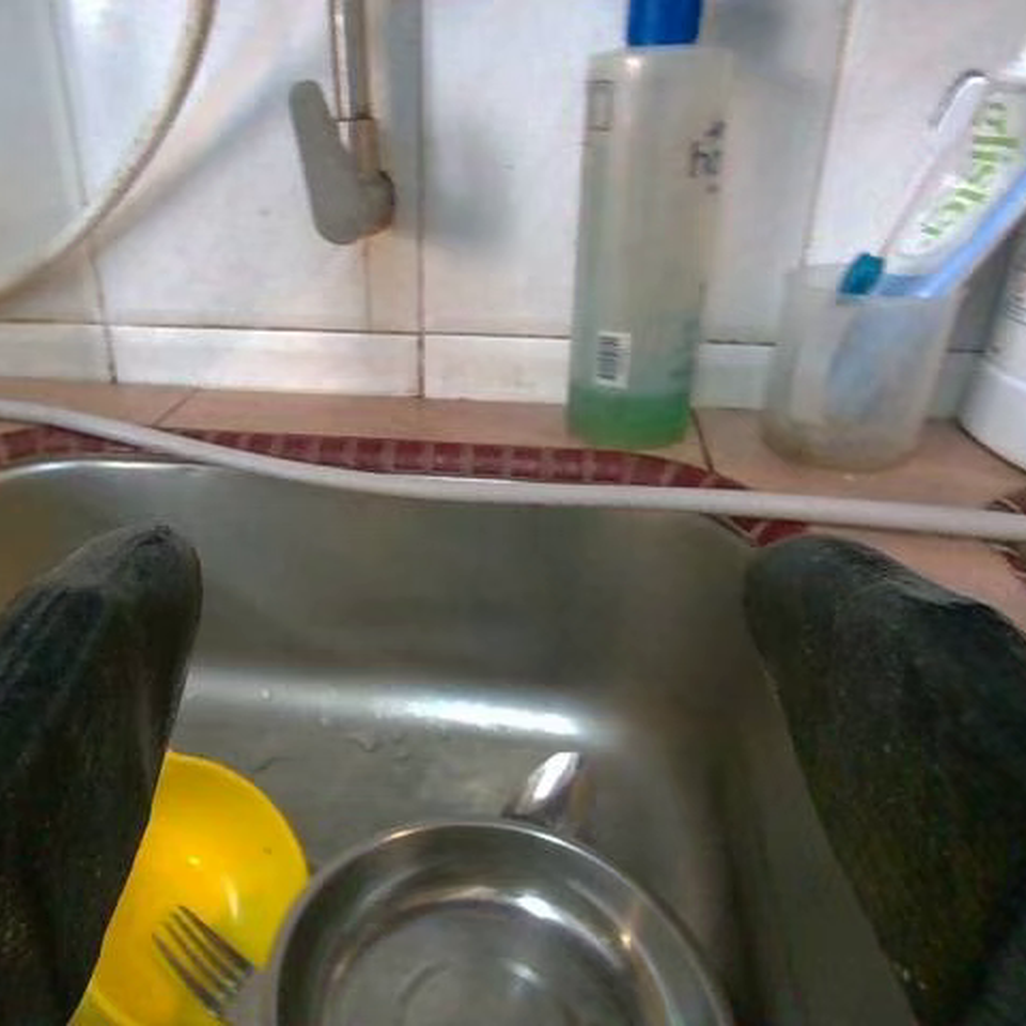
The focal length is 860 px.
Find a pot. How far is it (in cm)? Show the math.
Pixel: (501, 941)
Edges: (291, 919), (676, 919)
Apparent span = 676 − 291 = 385 px
Actual span ≈ 15.3 cm
Depth = focal length × actual span ÷ apparent span = 860 × 15.3 ÷ 385 = 34.2 cm
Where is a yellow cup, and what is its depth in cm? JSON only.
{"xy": [189, 877], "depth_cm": 34.9}
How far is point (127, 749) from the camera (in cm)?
7.8
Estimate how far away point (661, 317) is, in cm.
39.0
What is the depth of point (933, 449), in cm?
40.4
